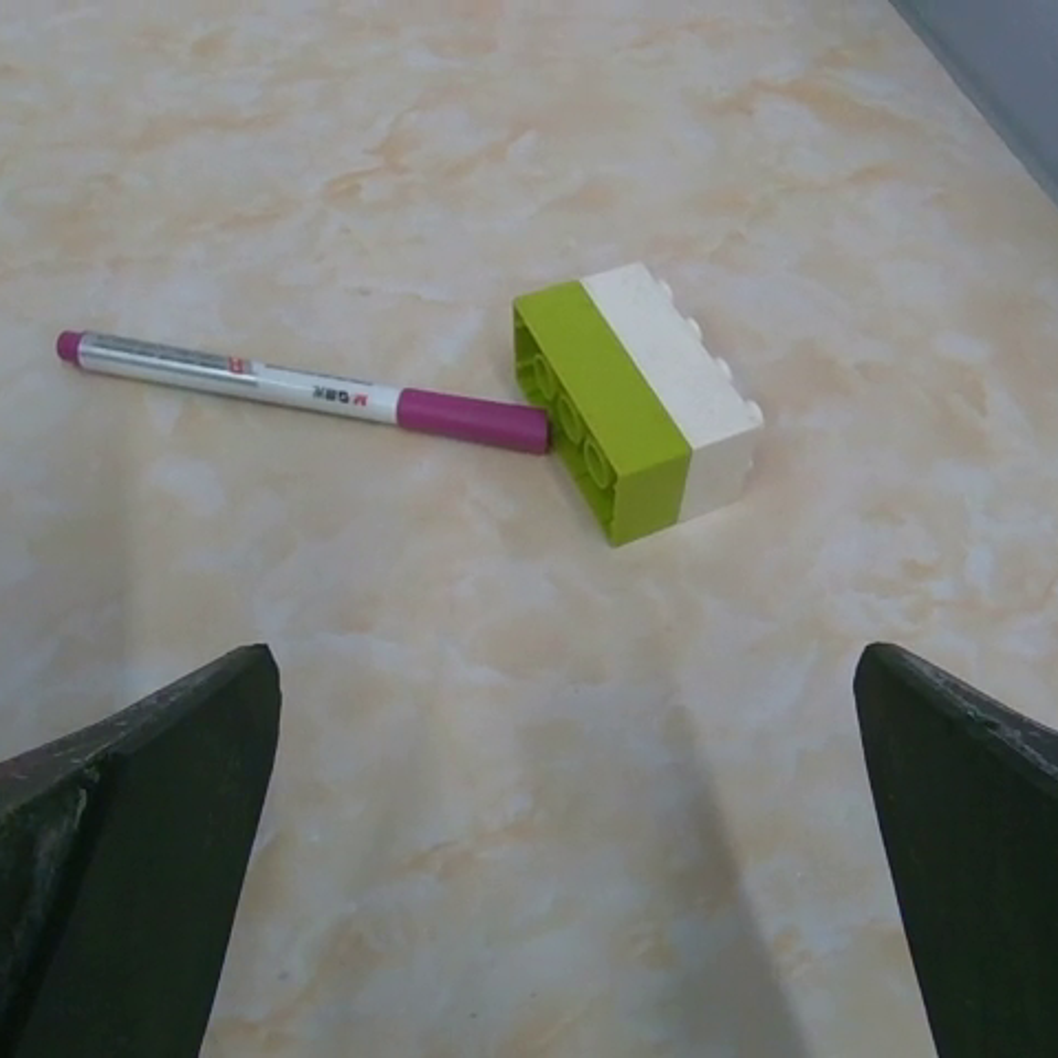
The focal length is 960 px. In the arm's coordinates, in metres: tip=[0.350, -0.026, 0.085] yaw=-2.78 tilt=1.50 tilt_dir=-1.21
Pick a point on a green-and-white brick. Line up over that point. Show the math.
Green-and-white brick: at (635, 402)
Where the gripper would land: (568, 826)
Gap right in the picture ≈ 0.015 m
Gap up in the picture ≈ 0.093 m
Picture right, in the arm's axes = (cos(yaw), sin(yaw)) = (cos(-2.78), sin(-2.78)) = (-0.935, -0.354)
Picture up, in the arm's axes = (-sin(yaw), cos(yaw)) = (0.354, -0.935)
Move = gap right × picture right + gap up × picture up = 0.015 × (-0.935, -0.354) + 0.093 × (0.354, -0.935) = (0.019, -0.092) m
Target = tip + move = (0.350, -0.026) + (0.019, -0.092) = (0.369, -0.118) m
Length of the move = √(0.019² + (-0.092)²) = 0.094 m
Lined up already (within 0.02 m)? 0.094 ≥ 0.02, so no
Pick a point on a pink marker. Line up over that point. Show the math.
Pink marker: at (305, 391)
Where the gripper would land: (568, 826)
Gap right in the picture ≈ -0.073 m
Gap up in the picture ≈ 0.114 m
Picture right, in the arm's axes = (cos(yaw), sin(yaw)) = (cos(-2.78), sin(-2.78)) = (-0.935, -0.354)
Picture up, in the arm's axes = (-sin(yaw), cos(yaw)) = (0.354, -0.935)
Move = gap right × picture right + gap up × picture up = -0.073 × (-0.935, -0.354) + 0.114 × (0.354, -0.935) = (0.109, -0.081) m
Target = tip + move = (0.350, -0.026) + (0.109, -0.081) = (0.459, -0.107) m
Length of the move = √(0.109² + (-0.081)²) = 0.136 m
Lined up already (within 0.02 m)? 0.136 ≥ 0.02, so no
